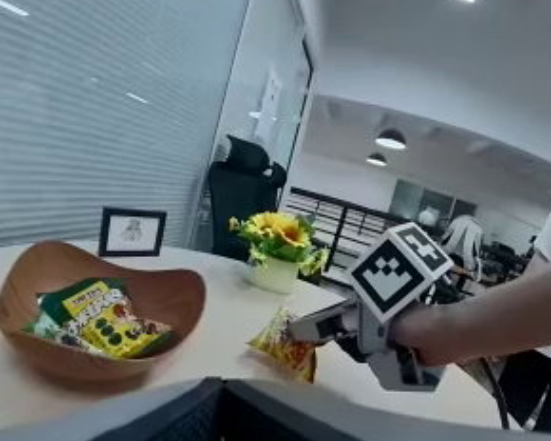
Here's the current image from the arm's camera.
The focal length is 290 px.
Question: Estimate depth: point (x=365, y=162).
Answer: 422.9 centimeters

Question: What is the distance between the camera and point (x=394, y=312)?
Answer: 26.2 centimeters

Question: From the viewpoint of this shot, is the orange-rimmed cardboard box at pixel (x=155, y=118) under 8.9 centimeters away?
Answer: orange-rimmed cardboard box not visible

